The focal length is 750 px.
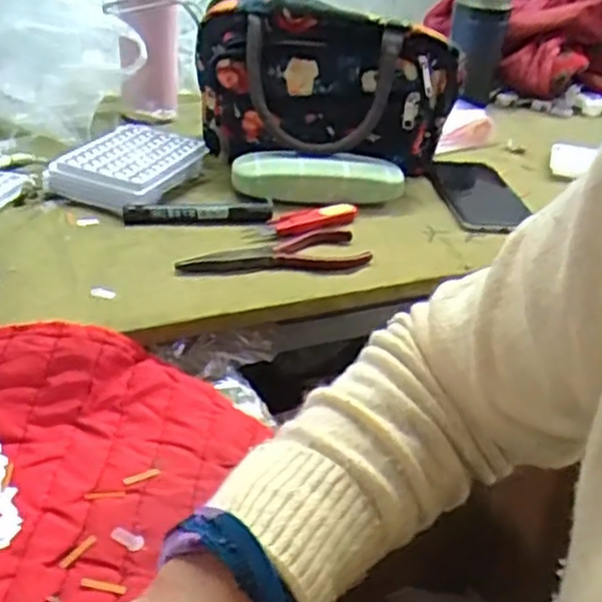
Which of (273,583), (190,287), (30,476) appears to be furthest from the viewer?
(190,287)

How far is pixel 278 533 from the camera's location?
30.5 centimetres

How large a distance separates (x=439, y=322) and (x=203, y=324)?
203 millimetres

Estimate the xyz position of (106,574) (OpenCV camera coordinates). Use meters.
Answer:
(-0.099, 0.139, 0.376)

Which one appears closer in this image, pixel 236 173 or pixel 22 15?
pixel 236 173

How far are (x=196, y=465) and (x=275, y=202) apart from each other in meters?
0.315

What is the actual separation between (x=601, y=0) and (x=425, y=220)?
1.997 ft

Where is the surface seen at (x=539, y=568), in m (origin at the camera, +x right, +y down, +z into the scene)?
(0.351, 0.394, 1.104)

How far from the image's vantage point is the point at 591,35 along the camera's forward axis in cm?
110.3

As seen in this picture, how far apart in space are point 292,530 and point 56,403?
221 mm

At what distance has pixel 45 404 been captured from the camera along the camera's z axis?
46.5 centimetres

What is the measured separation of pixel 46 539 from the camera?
1.272 ft

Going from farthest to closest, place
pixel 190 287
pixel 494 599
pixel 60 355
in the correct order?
pixel 494 599 > pixel 190 287 > pixel 60 355

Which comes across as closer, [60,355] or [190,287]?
[60,355]

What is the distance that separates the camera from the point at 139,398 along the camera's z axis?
0.489 meters

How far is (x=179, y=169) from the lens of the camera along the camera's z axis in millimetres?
706

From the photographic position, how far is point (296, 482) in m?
0.333

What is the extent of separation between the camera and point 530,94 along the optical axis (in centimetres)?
109.8

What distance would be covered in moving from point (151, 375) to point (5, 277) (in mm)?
141

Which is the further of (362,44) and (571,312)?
(362,44)

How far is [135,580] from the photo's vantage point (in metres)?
0.374

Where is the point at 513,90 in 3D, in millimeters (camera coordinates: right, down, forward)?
(305, -302, 1102)

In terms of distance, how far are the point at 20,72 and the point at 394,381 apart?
626 millimetres
